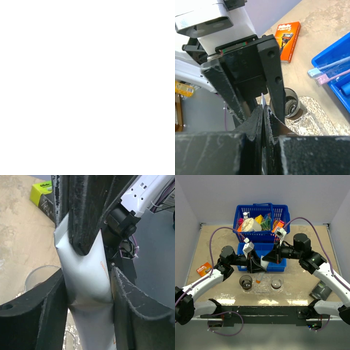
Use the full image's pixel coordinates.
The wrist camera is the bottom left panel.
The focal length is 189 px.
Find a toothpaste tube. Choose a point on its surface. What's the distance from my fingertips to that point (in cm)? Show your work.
Where the fingertips would meet: pixel (90, 270), depth ≈ 14.8 cm
Toothpaste tube: pixel (88, 262), depth ≈ 9.7 cm
Ahead = object depth − fingertip depth = 9.7 − 14.8 = -5.1 cm
Right of the fingertips ≈ 0.2 cm
Down from the fingertips ≈ -1.3 cm
Distance = √(ahead² + right² + down²) = √((-5.1)² + 0.2² + (-1.3)²) = 5.3 cm
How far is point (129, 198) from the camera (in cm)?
45.6
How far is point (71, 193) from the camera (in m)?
0.083
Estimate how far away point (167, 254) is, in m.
0.670
